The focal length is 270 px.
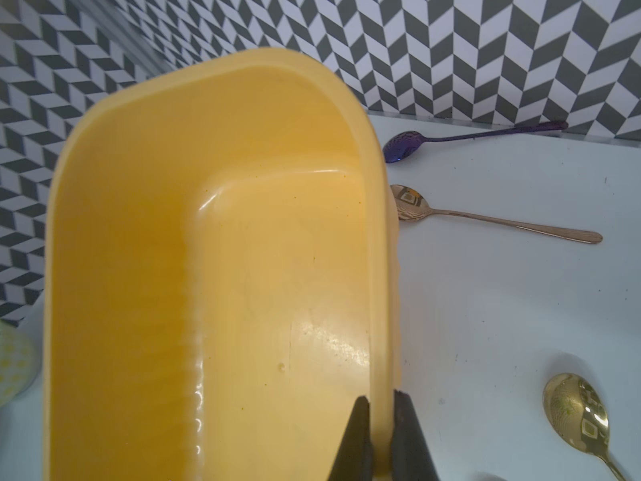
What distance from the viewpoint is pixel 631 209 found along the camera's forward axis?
0.688 feet

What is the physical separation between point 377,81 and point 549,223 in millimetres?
252

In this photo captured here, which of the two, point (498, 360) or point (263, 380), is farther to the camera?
point (498, 360)

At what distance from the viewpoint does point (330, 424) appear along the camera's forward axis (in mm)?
140

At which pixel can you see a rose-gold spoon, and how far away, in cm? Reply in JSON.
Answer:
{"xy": [490, 217], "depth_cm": 25.8}

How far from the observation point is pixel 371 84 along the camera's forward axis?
1.146 ft

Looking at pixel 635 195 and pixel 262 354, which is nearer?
pixel 262 354

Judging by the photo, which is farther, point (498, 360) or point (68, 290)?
point (498, 360)

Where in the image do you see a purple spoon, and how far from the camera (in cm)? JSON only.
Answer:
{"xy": [461, 136], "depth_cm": 30.7}

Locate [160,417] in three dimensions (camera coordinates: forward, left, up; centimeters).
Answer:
(16.4, 8.8, -9.3)

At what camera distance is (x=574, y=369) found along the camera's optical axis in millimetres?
184

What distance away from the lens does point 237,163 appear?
15.8 cm

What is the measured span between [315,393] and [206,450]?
0.079m

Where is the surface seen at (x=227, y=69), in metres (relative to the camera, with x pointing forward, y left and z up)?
(0.100, 0.031, 0.054)

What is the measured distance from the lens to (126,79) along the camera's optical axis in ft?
1.891

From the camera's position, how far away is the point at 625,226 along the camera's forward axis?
206 millimetres

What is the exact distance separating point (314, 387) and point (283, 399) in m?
0.020

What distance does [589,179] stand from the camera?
0.235 meters

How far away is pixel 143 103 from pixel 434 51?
0.278 m

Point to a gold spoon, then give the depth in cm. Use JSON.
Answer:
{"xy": [578, 411], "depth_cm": 16.5}
